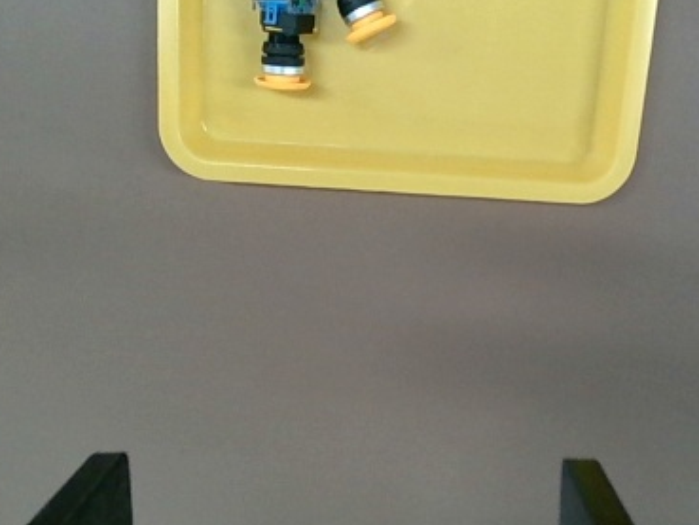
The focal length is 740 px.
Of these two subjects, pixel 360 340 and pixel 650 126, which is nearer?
pixel 650 126

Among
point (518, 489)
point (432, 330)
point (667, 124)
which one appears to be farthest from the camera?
point (518, 489)

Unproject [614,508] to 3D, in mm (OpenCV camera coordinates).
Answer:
(46, 43, 127)

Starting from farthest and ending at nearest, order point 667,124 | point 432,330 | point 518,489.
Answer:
1. point 518,489
2. point 432,330
3. point 667,124

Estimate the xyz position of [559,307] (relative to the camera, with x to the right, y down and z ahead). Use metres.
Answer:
(0.163, 0.035, 0.561)

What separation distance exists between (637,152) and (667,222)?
60 millimetres

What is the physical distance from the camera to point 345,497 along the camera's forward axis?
2.038 ft

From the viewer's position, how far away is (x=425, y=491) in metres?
0.615

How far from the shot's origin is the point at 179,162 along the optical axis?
52.2 cm

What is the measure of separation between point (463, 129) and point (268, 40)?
152 mm

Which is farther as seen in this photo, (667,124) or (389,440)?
(389,440)

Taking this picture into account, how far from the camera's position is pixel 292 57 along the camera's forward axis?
488mm

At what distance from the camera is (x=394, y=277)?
1.842 feet

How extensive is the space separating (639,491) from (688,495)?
42 millimetres

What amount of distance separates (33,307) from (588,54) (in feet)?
1.509

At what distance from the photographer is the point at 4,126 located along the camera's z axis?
0.545 metres

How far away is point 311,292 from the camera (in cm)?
56.9

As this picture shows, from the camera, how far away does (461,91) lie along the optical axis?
517 mm

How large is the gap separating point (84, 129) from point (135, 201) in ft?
0.208

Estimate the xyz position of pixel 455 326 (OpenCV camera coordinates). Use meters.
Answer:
(0.083, 0.049, 0.571)

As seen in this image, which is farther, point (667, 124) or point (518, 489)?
point (518, 489)

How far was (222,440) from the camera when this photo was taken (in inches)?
24.08
